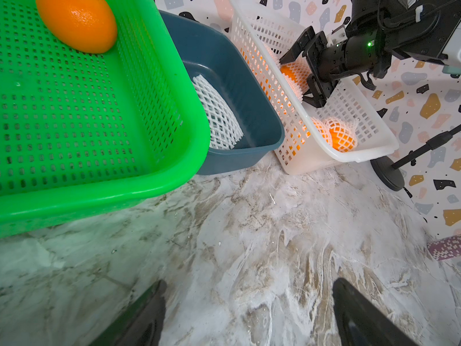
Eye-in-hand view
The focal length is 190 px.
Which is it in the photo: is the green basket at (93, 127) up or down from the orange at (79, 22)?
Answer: down
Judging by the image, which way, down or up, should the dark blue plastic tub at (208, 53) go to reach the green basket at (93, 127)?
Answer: down
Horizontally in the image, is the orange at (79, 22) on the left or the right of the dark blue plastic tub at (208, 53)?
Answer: left
